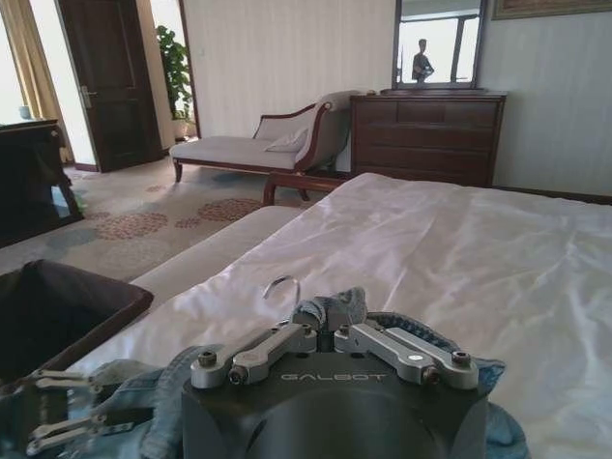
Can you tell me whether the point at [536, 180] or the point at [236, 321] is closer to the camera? The point at [236, 321].
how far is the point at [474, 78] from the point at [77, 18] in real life 12.5 feet.
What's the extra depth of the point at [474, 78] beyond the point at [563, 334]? 7.5 feet.
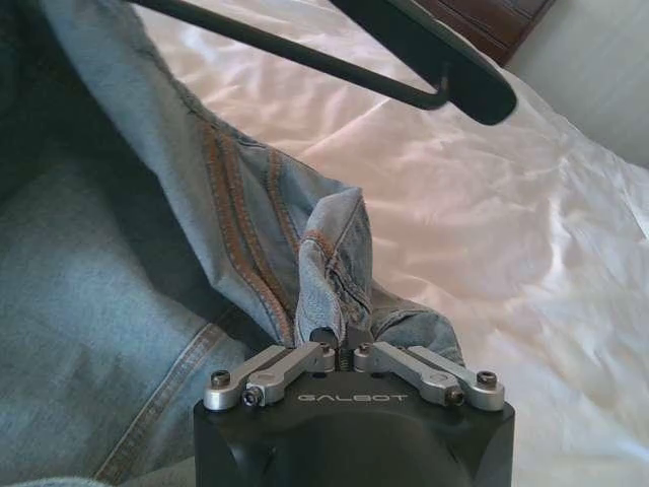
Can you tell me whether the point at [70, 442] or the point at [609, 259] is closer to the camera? The point at [70, 442].
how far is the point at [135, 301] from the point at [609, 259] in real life 2.5 feet.
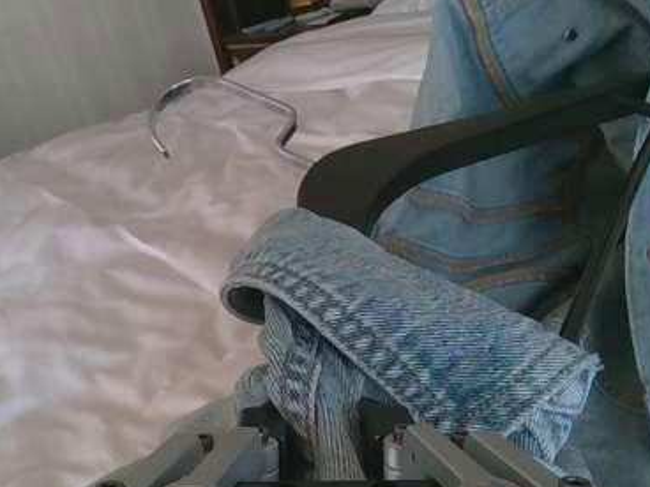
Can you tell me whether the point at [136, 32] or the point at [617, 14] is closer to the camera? The point at [617, 14].
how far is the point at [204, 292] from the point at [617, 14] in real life 1.5 feet.
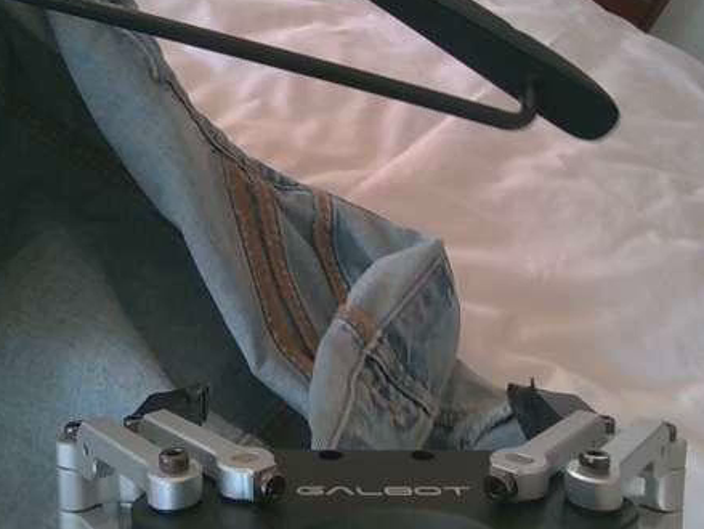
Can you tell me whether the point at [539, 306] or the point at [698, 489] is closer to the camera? The point at [698, 489].
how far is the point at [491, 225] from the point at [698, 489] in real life 0.9 feet.
